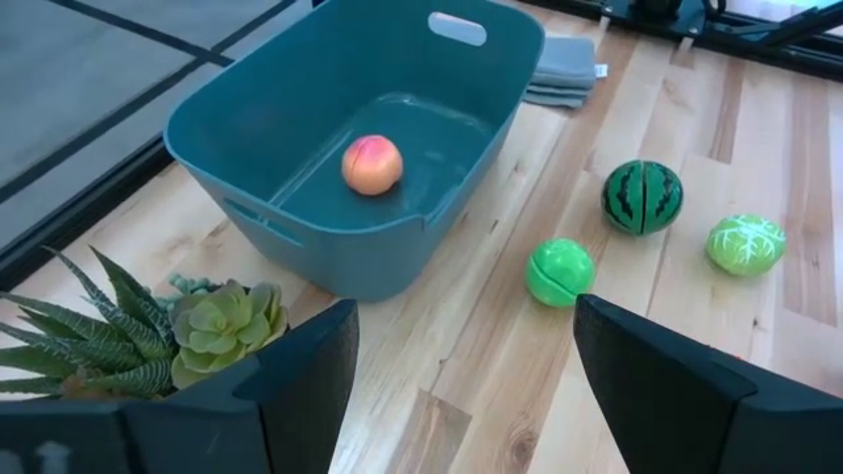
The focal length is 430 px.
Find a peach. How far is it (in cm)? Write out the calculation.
Pixel: (373, 163)
Edges: (350, 186), (393, 144)
Apparent size = √((393 − 350)² + (186 − 144)²) = 60 px
Real size ≈ 5.3 cm
Depth = focal length × real size ÷ apparent size = 430 × 5.3 ÷ 60 = 38.0 cm
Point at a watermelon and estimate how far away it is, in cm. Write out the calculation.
Pixel: (642, 188)
Edges: (642, 161), (642, 235)
Apparent size = 235 − 161 = 74 px
Real size ≈ 6.1 cm
Depth = focal length × real size ÷ apparent size = 430 × 6.1 ÷ 74 = 35.4 cm
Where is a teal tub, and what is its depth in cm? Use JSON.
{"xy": [358, 74], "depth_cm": 43.8}
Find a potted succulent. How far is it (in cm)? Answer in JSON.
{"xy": [194, 393], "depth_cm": 6.1}
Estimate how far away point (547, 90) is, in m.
0.492
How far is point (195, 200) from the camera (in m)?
0.391
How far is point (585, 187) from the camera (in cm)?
41.3
